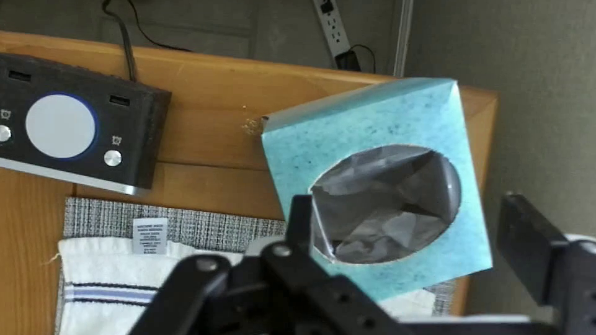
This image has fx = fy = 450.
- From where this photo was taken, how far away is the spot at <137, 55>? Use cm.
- 34.2 centimetres
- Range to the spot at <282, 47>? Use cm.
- 97.5 centimetres
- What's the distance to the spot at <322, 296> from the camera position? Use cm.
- 9.4 centimetres
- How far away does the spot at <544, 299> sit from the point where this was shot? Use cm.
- 13.0 centimetres
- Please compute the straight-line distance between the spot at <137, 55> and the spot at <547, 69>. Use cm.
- 36.7 centimetres
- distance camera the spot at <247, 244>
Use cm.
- 37.2 centimetres
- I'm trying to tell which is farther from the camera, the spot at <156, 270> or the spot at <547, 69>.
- the spot at <547, 69>
